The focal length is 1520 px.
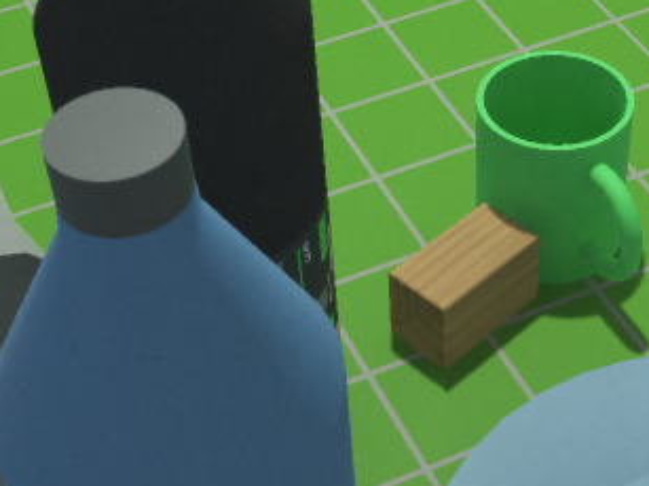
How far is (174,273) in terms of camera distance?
1.064ft

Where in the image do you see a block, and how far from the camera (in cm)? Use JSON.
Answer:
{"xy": [464, 284], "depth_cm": 65.3}

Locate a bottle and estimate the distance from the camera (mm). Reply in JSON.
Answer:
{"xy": [184, 474], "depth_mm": 335}

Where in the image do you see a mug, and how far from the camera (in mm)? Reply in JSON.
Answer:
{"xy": [561, 176], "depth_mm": 658}

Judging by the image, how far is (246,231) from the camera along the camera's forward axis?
1.625 ft

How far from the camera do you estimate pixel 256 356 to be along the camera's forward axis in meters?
0.34

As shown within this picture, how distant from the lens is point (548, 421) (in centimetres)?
63.0
